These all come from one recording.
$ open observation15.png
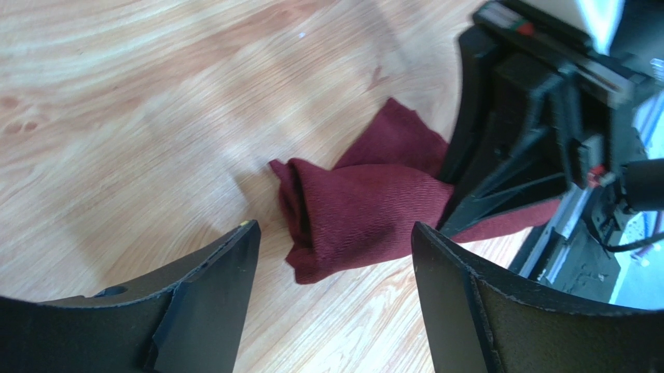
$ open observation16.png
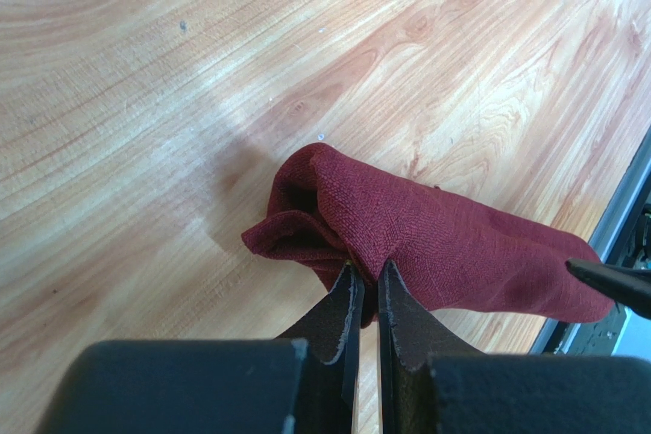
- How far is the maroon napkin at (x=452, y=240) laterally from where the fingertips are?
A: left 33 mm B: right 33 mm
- B
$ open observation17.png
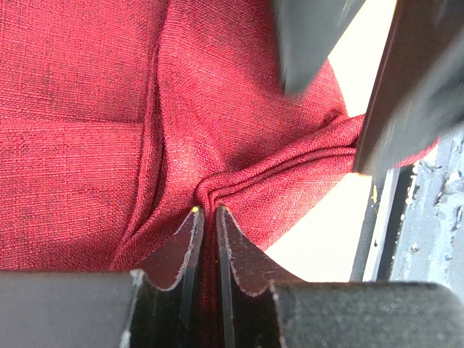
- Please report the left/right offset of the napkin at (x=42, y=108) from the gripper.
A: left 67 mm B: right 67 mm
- A
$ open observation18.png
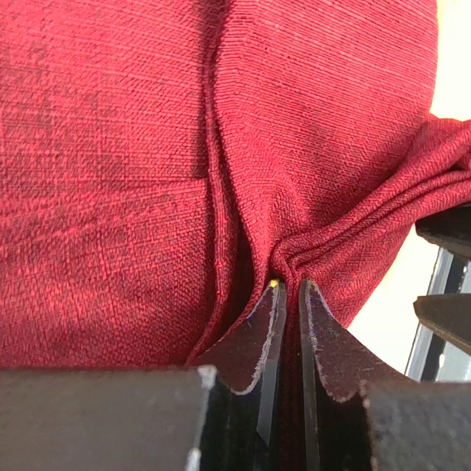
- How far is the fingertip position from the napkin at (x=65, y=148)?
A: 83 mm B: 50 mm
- A
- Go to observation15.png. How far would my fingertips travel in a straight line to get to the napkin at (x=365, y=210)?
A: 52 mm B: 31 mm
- B
